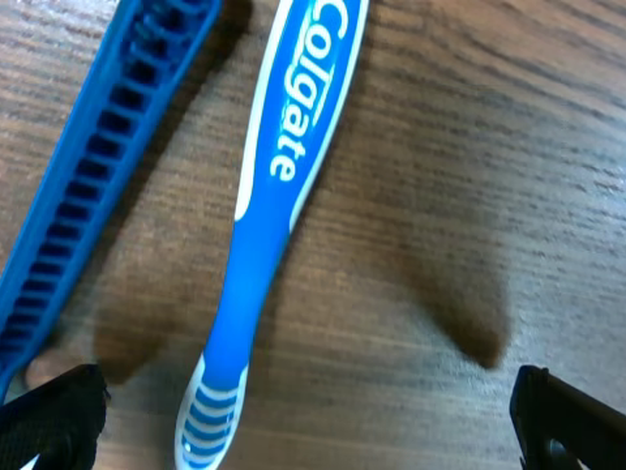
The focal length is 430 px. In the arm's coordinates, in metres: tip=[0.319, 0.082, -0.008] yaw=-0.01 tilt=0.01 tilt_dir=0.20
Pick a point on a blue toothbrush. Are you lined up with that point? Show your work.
Blue toothbrush: pixel (312, 51)
Where the gripper would land: (306, 371)
Error right in the image ≈ 0.001 m
Error up in the image ≈ 0.070 m
Image right, in the arm's axes = (cos(yaw), sin(yaw)) = (cos(-0.01), sin(-0.01)) = (1.000, -0.010)
Image up, in the arm's axes = (-sin(yaw), cos(yaw)) = (0.010, 1.000)
Move = error right × image right + error up × image up = 0.001 × (1.000, -0.010) + 0.070 × (0.010, 1.000) = (0.002, 0.070) m
Goal = tip + move = (0.319, 0.082) + (0.002, 0.070) = (0.321, 0.152) m
Distance to move = √(0.002² + 0.070²) = 0.070 m
Lined up (within 0.02 m)? 0.070 ≥ 0.02, so no
